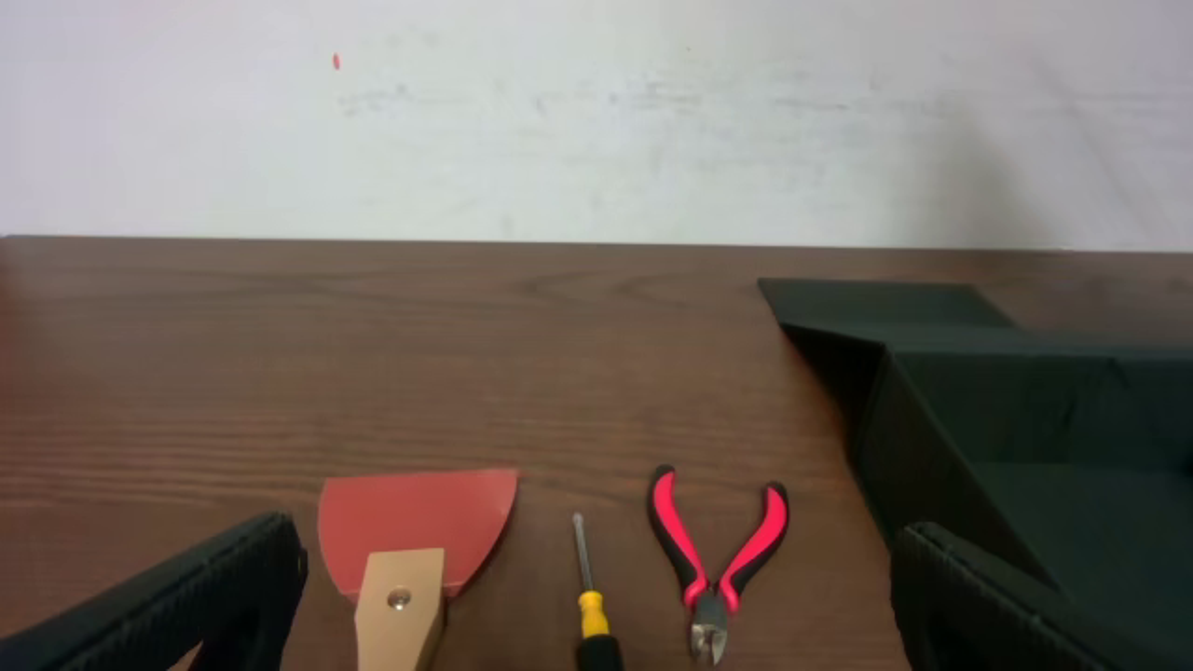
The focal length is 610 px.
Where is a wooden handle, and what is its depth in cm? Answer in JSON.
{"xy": [399, 602], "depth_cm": 25.8}
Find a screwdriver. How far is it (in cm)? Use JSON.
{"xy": [599, 642], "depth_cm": 24.3}
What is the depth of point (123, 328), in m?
0.467
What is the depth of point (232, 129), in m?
0.602
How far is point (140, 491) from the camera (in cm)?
32.2
